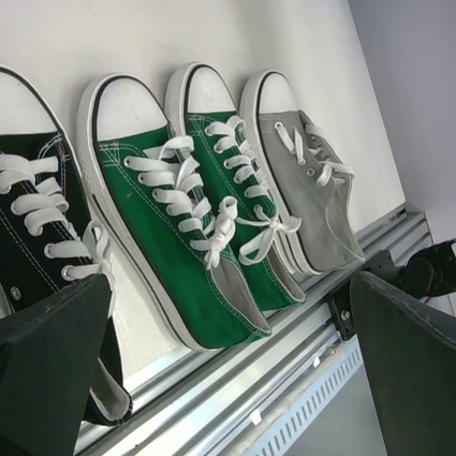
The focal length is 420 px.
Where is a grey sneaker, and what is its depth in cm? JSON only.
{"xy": [309, 179], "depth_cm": 48.1}
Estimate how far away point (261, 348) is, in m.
0.461
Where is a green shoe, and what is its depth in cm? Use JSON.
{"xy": [200, 104], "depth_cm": 39.8}
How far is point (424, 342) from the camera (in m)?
0.091
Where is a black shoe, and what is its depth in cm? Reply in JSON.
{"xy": [11, 177], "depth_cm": 25.3}
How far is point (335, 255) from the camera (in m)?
0.495
